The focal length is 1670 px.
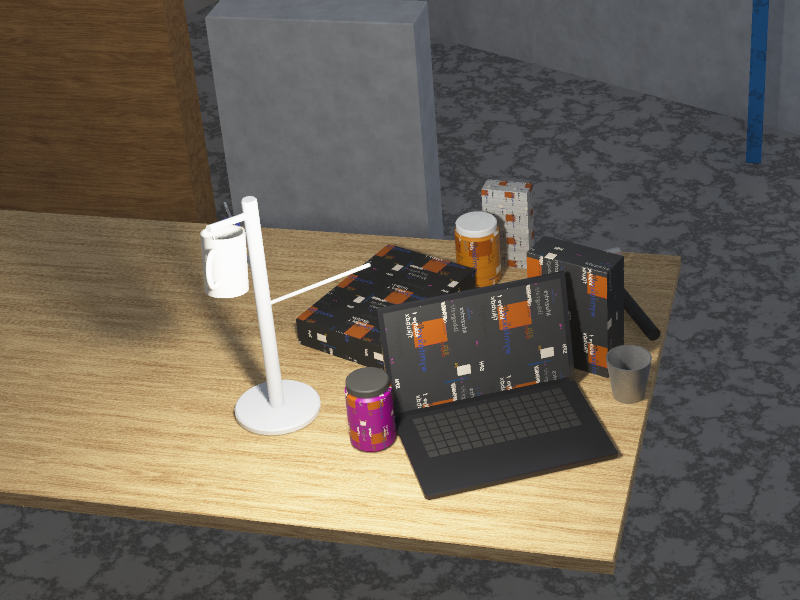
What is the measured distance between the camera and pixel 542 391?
286.3cm

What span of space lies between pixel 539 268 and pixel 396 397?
33.1 centimetres

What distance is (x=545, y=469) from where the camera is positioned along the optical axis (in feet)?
8.811

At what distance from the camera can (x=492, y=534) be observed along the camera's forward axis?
257.8 centimetres

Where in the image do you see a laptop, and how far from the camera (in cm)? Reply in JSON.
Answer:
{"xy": [488, 386], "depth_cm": 284.9}

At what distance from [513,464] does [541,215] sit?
8.325 feet

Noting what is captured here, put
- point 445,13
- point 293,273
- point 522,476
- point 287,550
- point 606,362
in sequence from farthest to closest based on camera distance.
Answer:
point 445,13 > point 287,550 > point 293,273 > point 606,362 > point 522,476

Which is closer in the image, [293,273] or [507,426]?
[507,426]

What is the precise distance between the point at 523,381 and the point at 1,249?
120.6cm

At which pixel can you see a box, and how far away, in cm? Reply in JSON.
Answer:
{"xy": [511, 218], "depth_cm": 317.0}

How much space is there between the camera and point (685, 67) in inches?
223.00

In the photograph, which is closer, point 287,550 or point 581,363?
point 581,363

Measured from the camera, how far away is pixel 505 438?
276.0cm

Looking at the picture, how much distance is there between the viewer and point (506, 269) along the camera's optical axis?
10.587 ft

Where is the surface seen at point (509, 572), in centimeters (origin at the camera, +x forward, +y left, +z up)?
(381.5, -25.0, -62.2)

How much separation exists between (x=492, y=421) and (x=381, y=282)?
0.435 m

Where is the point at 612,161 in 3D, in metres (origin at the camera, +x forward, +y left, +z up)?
(5.430, -0.691, 0.450)

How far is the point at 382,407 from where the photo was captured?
107.40 inches

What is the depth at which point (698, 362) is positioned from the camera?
4.452 metres
